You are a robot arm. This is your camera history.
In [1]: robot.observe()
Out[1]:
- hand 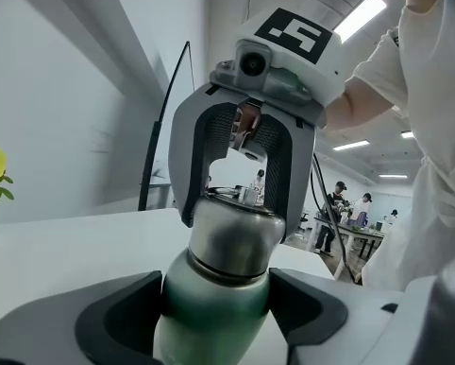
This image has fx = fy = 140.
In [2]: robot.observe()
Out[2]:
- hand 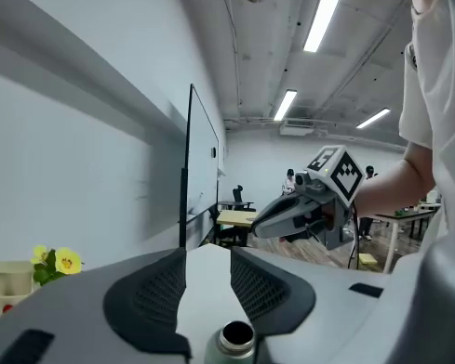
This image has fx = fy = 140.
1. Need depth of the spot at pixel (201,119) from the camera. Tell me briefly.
Somewhere near 106.2 cm.
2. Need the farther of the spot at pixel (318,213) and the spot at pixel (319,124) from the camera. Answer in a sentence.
It's the spot at pixel (319,124).
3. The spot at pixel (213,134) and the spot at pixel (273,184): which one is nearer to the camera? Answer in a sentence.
Pretty sure it's the spot at pixel (213,134).
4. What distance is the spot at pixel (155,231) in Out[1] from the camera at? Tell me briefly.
About 31.9 cm from the camera.
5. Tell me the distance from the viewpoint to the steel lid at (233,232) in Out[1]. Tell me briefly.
Roughly 6.9 cm.
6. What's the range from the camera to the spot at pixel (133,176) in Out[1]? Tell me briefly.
Somewhere near 100.6 cm.
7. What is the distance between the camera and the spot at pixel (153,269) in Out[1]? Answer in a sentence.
It's roughly 17.9 cm from the lens.
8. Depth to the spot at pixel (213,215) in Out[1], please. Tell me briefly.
Looks like 7.5 cm.
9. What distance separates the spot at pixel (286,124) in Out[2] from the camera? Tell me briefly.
About 423.5 cm from the camera.
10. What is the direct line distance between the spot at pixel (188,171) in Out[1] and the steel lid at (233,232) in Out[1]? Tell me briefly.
Around 4.7 cm, point to point.
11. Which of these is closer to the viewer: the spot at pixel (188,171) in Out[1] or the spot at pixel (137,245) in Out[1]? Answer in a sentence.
The nearer one is the spot at pixel (188,171) in Out[1].
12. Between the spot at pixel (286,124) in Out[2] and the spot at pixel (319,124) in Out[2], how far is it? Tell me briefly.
118.6 cm
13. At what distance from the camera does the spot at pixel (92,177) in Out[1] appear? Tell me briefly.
56.4 cm or so.
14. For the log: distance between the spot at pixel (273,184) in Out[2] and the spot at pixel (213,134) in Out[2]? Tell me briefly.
Looks like 365.0 cm.
